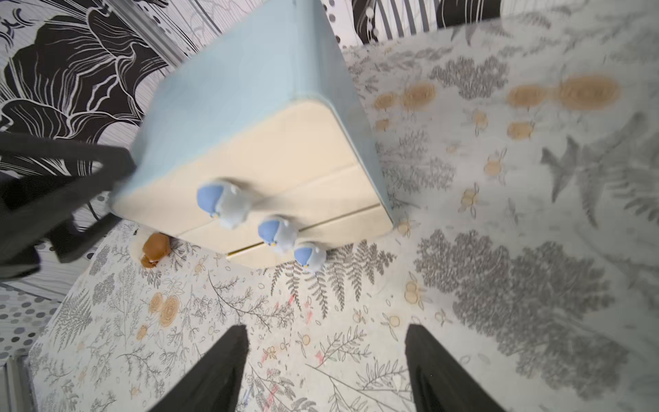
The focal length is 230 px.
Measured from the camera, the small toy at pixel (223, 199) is 13.7 centimetres away.
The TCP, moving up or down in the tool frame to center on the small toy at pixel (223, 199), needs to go 3.0 centimetres up.
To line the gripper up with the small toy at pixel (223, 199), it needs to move 6.2 centimetres to the left.
